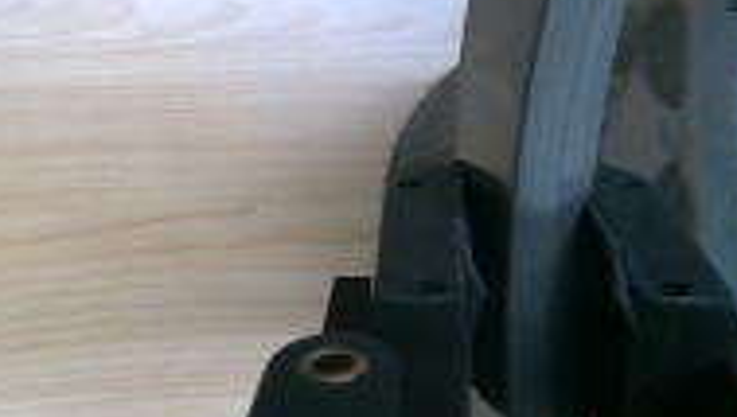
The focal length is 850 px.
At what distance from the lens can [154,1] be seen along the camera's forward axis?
38.8cm

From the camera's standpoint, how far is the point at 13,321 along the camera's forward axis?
36.0 cm

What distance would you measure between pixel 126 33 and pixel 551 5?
1.078 feet

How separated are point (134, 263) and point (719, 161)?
27.6cm

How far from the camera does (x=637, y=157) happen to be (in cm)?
18.9

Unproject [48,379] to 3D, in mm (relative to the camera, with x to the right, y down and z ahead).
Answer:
(-132, 71, 363)

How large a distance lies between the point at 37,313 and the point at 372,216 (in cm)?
15.5

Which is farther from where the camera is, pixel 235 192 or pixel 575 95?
pixel 235 192

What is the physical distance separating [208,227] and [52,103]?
0.085 metres

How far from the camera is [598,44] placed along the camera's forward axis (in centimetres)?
8.8

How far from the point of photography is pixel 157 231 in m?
0.382

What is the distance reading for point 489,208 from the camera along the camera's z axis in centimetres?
9.4

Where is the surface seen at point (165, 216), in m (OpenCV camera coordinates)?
(-0.089, 0.003, 0.384)

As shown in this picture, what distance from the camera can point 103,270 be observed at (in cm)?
37.3

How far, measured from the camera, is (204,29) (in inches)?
15.56

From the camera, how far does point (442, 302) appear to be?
0.077 metres

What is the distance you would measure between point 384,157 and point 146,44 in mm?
123

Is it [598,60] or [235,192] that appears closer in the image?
[598,60]

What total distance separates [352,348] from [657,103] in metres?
0.131

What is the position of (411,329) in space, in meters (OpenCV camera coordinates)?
(0.004, 0.011, 0.078)
